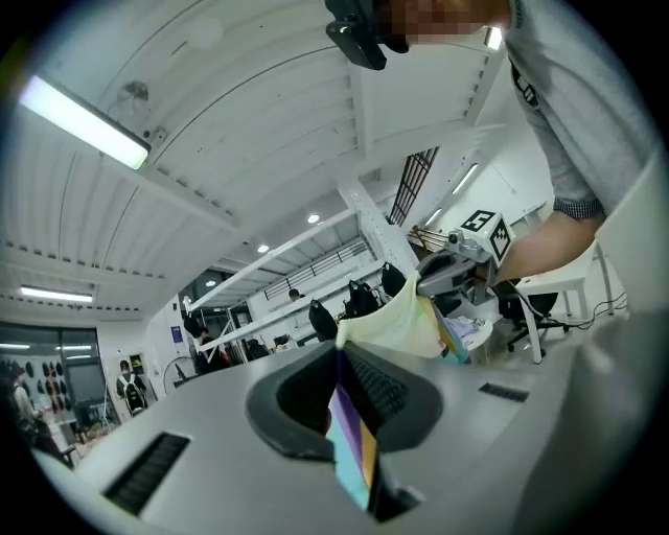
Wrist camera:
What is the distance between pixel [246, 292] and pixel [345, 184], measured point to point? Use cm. 167.0 cm
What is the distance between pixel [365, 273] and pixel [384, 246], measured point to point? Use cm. 21.6 cm
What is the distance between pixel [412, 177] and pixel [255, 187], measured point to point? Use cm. 446.7 cm
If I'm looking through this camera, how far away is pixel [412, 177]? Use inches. 161.7 in
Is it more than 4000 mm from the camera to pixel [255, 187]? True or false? false
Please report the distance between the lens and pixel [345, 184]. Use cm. 168.6 cm
